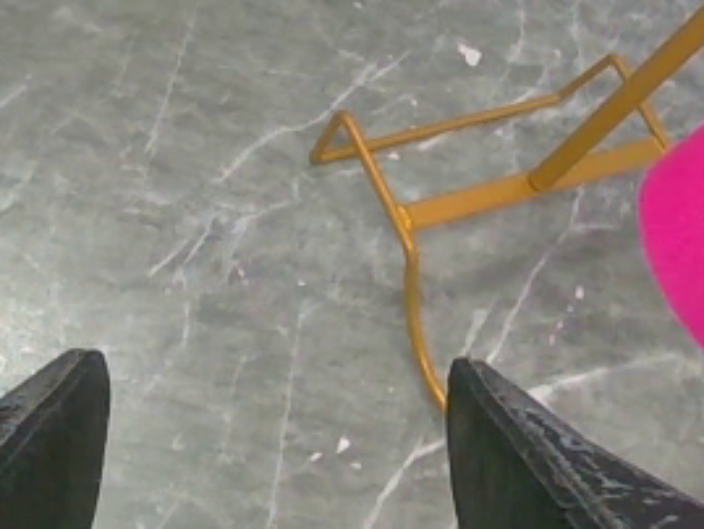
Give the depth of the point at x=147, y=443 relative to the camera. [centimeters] approximately 39.0cm
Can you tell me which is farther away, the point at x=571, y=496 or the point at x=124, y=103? the point at x=124, y=103
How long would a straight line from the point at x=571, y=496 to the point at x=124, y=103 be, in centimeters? approximately 38.0cm
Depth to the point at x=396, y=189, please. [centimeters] approximately 47.8cm
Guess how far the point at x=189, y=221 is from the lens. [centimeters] approximately 43.5cm
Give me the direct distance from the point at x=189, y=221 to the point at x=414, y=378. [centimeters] approximately 11.7cm
